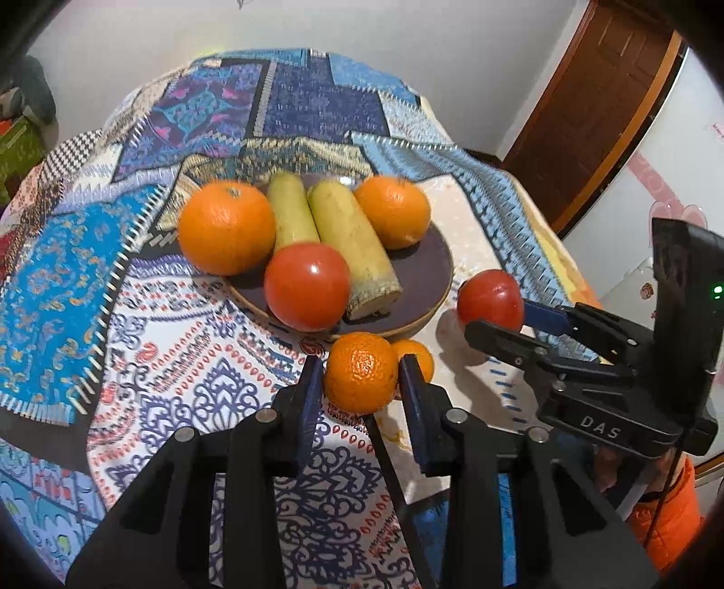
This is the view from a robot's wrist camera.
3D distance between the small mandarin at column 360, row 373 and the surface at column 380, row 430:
2 inches.
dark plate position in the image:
column 426, row 277
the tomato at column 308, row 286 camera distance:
5 inches.
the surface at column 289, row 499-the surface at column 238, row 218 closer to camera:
The surface at column 289, row 499.
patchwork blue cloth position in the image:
column 150, row 372
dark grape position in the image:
Dark grape not found.
